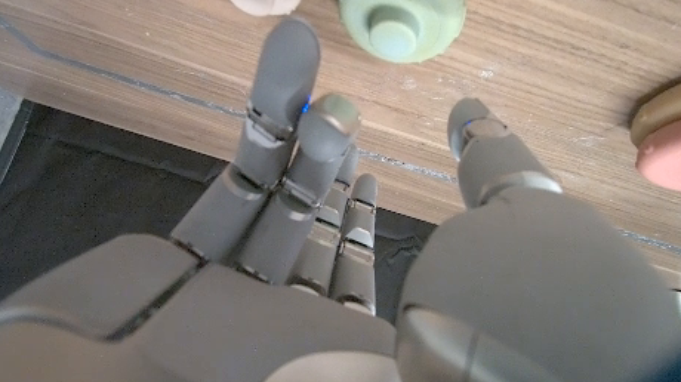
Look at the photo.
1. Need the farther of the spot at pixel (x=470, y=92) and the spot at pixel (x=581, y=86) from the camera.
spot at pixel (x=470, y=92)
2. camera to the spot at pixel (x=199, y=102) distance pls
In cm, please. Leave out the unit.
38.9
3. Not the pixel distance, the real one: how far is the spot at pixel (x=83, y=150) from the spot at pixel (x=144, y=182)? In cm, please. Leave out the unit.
12.7
